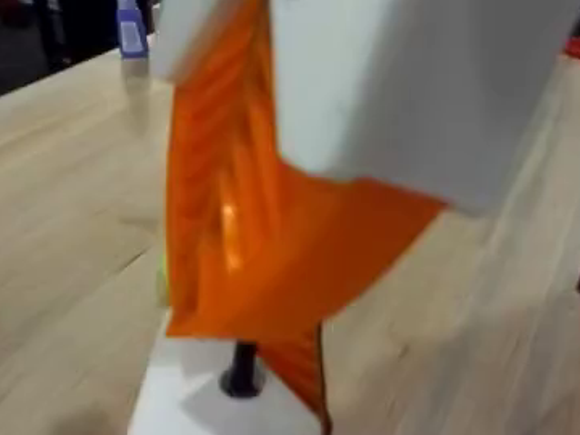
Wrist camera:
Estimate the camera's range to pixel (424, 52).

7.8 cm

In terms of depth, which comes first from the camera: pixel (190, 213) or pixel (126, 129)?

Pixel (190, 213)

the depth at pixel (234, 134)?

13.7 cm

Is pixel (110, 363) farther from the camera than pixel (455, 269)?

No

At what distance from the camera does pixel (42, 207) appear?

50.3 cm

